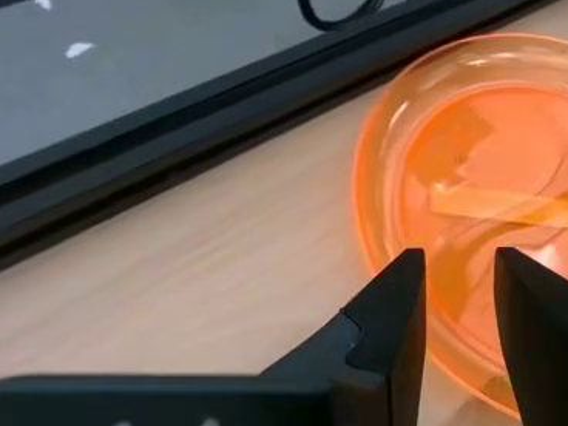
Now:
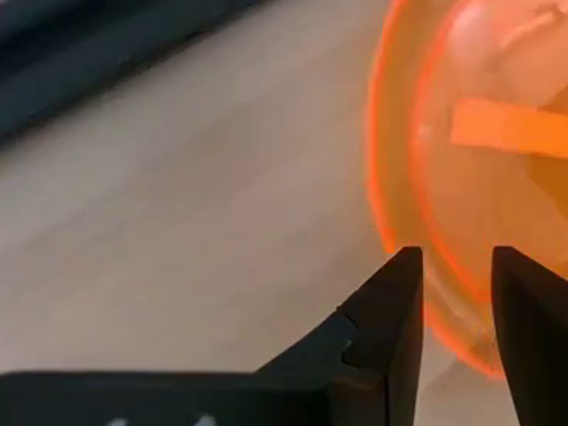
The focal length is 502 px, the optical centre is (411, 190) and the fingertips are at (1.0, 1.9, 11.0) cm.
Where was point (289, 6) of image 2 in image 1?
[274, 146]
